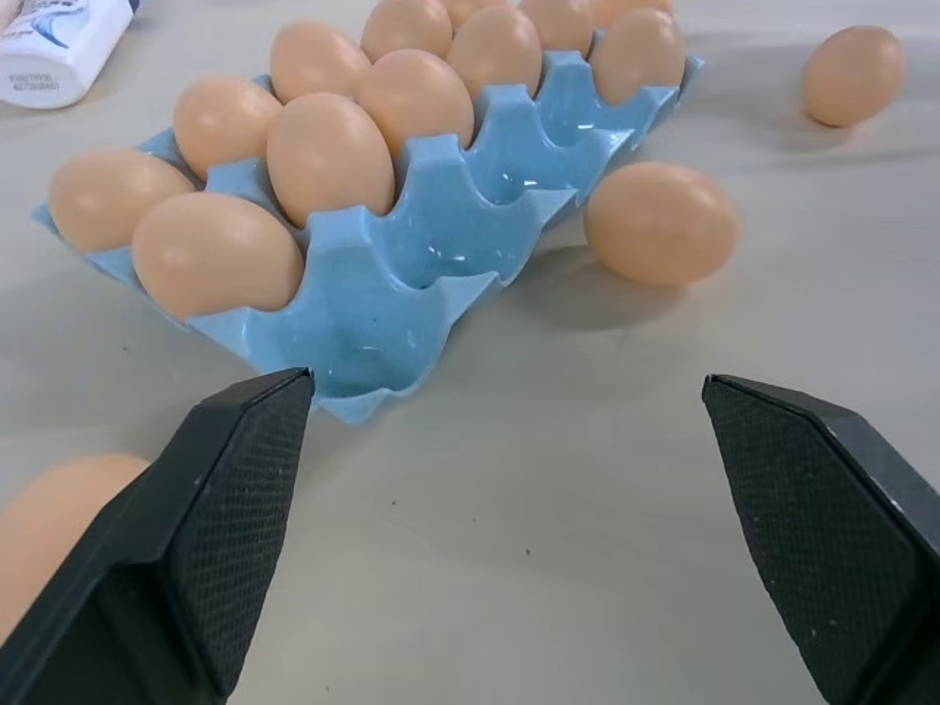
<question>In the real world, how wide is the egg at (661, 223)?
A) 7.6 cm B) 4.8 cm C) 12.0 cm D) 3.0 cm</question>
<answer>B</answer>
